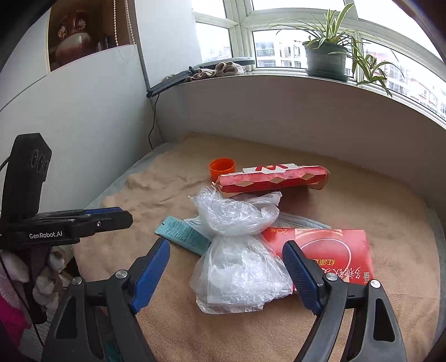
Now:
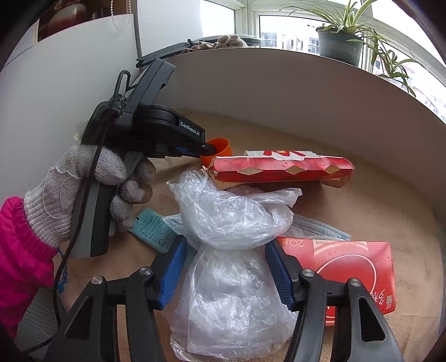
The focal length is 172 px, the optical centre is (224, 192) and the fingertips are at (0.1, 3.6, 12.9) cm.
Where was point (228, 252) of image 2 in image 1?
[232, 237]
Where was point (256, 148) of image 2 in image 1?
[253, 162]
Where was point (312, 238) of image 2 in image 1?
[295, 228]
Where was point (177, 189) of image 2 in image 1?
[196, 199]
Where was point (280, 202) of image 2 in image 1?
[267, 202]
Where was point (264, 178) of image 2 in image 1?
[256, 188]
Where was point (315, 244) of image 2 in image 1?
[297, 232]
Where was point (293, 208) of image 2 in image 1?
[280, 206]
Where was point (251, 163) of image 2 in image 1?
[246, 177]
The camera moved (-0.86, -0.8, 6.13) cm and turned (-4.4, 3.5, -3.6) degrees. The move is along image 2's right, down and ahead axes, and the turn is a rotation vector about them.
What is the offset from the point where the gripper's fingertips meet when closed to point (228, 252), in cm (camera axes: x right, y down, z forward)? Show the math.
In image 1: (232, 237)
Lens distortion: small
Corrected for the turn = (232, 237) rotated by (4.4, -3.5, 3.6) degrees = (219, 223)
Shift in y = 223 - 252 = -29 px
Pixels from centre = 223 - 192 = 31 px
Depth = (focal length * move down - pixels from centre * move ahead) / shift = (172 * (-0.8) - 31 * 6.13) / (-29) = (-137.6 - 190.03) / (-29) = -327.63 / (-29) = 11.3 cm
Right of the camera ~ 0.3 cm
Down from the camera ~ 4.1 cm
From the fingertips = (right, down, depth) - fingertips = (0.3, 4.1, 11.3) - (0.1, 3.6, 12.9) = (0.2, 0.5, -1.6) cm
Between the fingers? yes
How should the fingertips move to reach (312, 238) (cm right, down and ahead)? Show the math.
In image 1: (295, 228)
Lens distortion: too large to triangulate
Estimated depth ~ 15.1 cm
Right of the camera ~ 8.8 cm
Down from the camera ~ 4.5 cm
From the fingertips = (right, down, depth) - fingertips = (8.8, 4.5, 15.1) - (0.1, 3.6, 12.9) = (8.7, 0.9, 2.2) cm
Between the fingers? no
